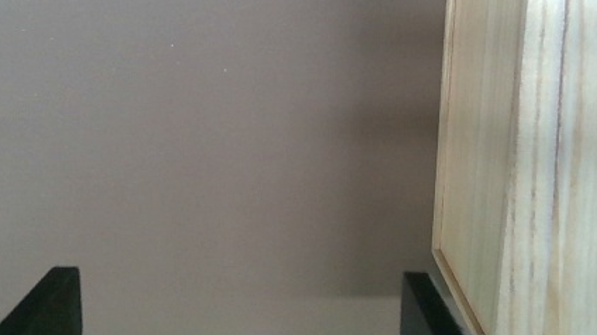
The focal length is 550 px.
### How far ahead along the tool axis is the wooden box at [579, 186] from the TCP in centimeters?
26.1

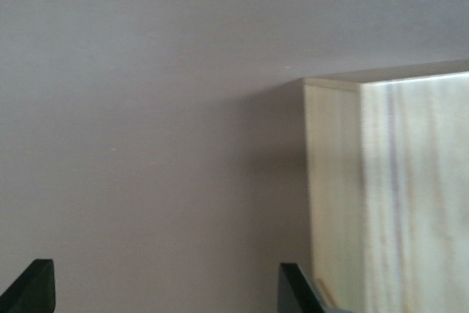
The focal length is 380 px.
### How far ahead along the tool axis is the block from the TCP in centimeters?
22.7

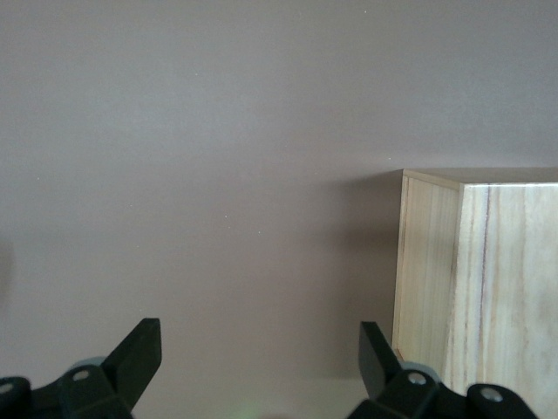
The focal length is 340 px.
### How far ahead along the tool axis is the wooden box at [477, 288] from the TCP in centimeters?
22.4

